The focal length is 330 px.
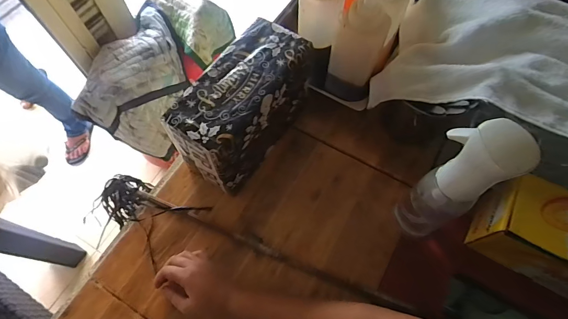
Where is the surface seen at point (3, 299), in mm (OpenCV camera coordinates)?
(-522, 260, 607)

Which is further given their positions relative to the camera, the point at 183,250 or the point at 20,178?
the point at 20,178

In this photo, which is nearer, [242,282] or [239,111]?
[239,111]

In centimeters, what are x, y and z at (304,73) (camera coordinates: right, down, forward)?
(3.4, -14.3, 54.5)

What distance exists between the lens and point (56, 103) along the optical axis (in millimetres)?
1391

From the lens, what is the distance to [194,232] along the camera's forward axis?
544mm

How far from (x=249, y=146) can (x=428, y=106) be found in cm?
27.7

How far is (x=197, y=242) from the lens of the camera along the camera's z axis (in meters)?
0.538

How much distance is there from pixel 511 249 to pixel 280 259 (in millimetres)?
336

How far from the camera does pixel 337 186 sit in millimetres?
589

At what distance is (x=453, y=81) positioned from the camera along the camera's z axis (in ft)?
1.583

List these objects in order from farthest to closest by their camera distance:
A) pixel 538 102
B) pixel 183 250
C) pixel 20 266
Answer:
pixel 20 266 → pixel 183 250 → pixel 538 102

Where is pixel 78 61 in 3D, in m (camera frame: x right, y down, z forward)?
(-0.702, -0.334, 1.113)

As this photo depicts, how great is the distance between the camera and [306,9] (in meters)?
0.525

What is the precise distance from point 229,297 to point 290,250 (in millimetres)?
128

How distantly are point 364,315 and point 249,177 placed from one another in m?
0.288

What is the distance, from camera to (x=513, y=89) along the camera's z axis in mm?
450

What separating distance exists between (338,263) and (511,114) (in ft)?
1.094

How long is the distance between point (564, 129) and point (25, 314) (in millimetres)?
912

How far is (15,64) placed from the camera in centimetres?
112.8

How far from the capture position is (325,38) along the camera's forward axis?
55.9cm

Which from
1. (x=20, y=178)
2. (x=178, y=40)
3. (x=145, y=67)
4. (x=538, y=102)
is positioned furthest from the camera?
(x=178, y=40)

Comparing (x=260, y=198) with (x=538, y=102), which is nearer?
(x=538, y=102)
